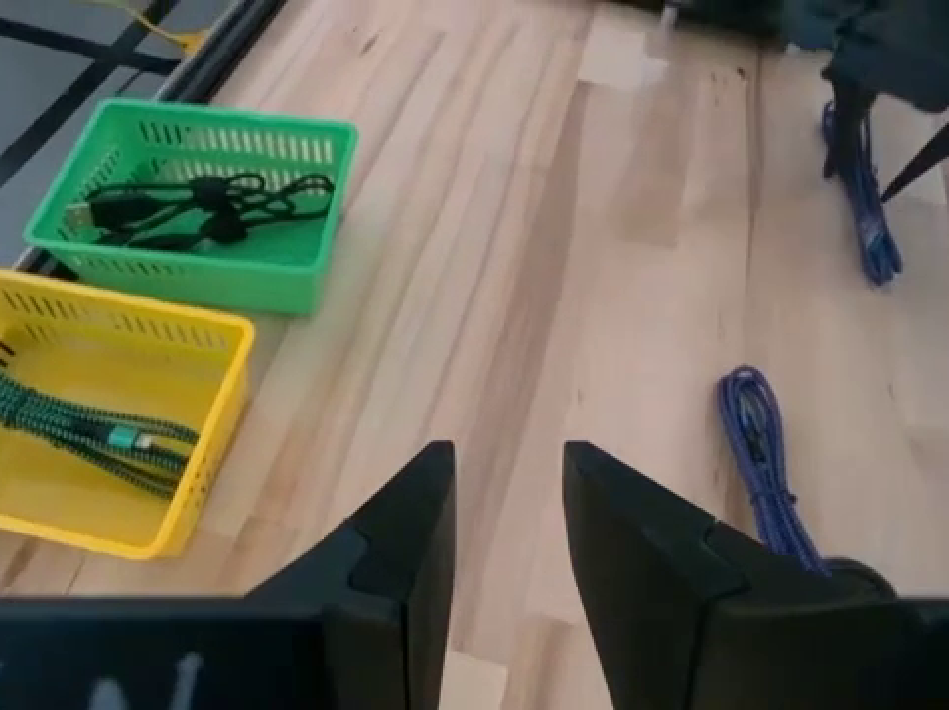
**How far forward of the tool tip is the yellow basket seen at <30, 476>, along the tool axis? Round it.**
Around 0.17 meters.

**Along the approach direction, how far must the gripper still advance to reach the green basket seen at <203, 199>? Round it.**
Around 0.28 meters.

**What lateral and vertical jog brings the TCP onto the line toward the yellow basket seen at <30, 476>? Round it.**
0.21 meters left; 0.10 meters down.

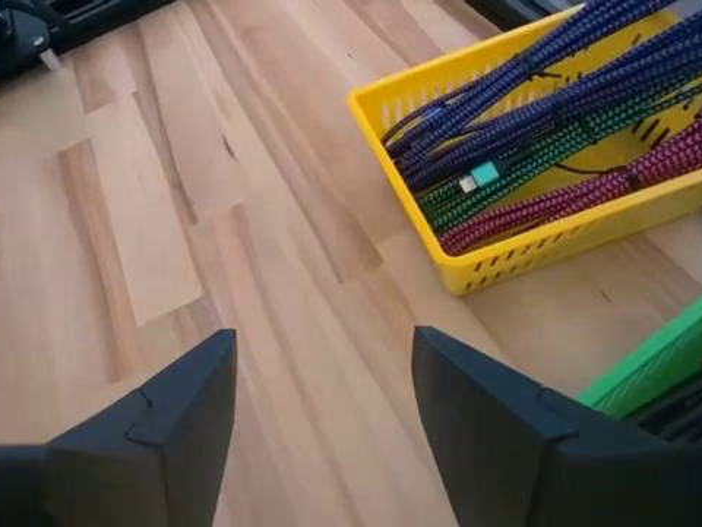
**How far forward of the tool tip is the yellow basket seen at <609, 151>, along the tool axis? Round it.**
Around 0.16 meters.

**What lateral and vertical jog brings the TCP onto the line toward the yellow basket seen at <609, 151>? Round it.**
0.16 meters right; 0.02 meters up.

